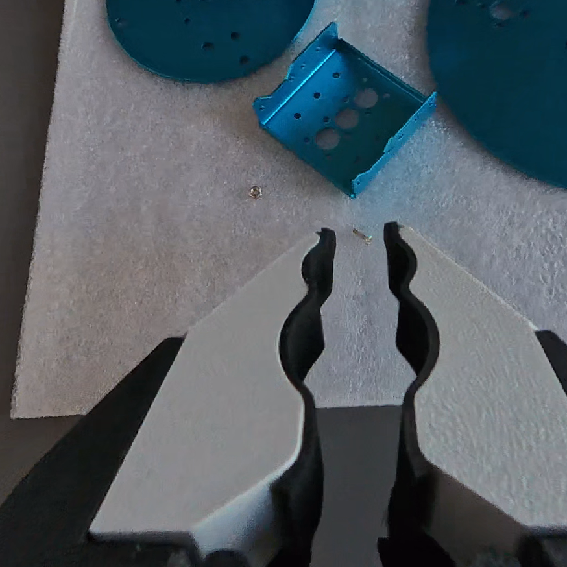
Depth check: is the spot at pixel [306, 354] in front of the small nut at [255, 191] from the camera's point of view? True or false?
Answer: True
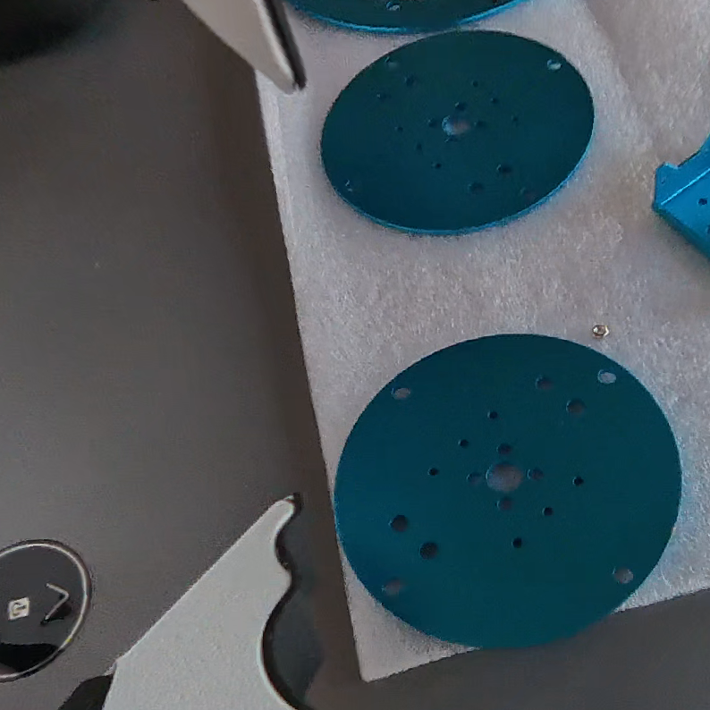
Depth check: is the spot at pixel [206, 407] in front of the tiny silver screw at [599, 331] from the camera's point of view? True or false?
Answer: False
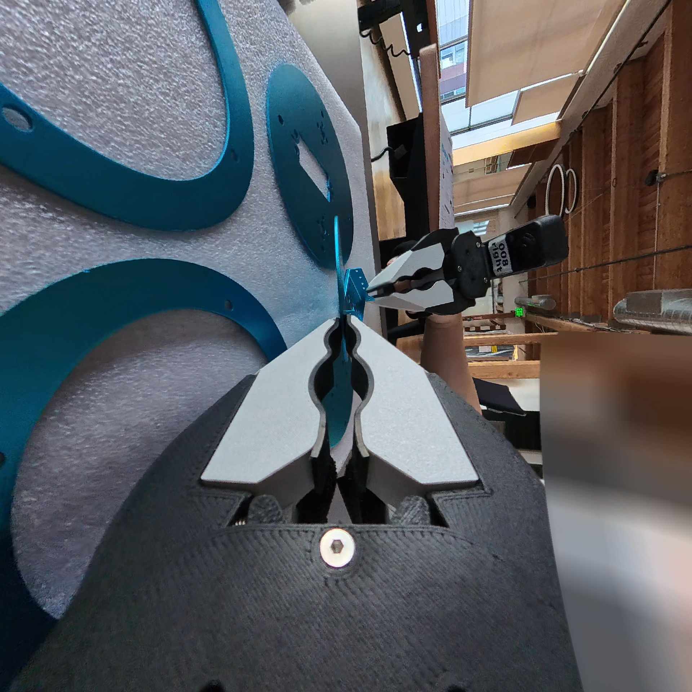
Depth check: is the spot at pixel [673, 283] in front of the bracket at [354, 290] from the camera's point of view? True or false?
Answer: False
